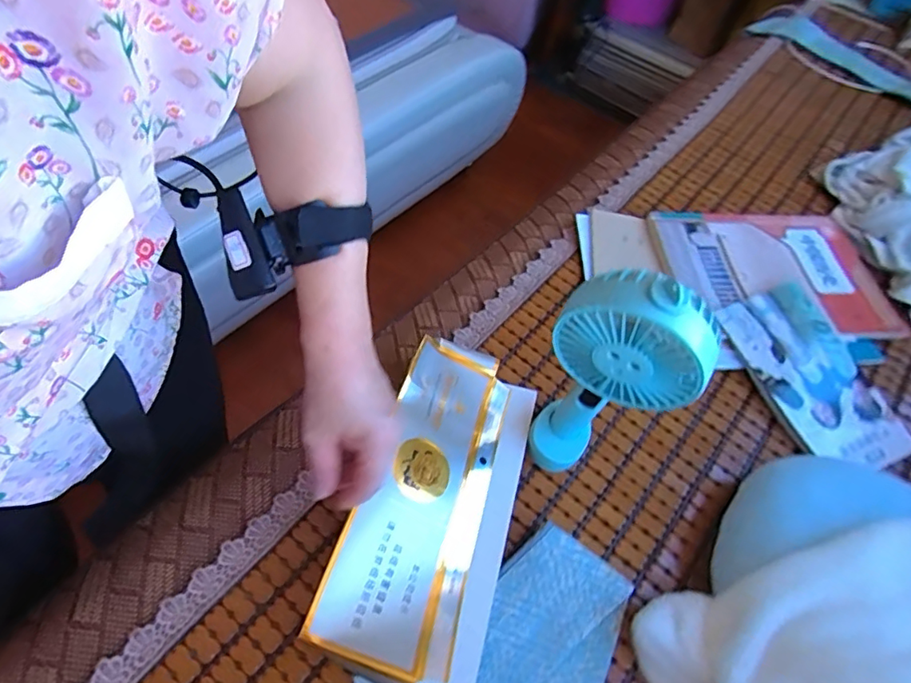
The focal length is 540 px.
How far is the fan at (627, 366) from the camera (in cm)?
43.1
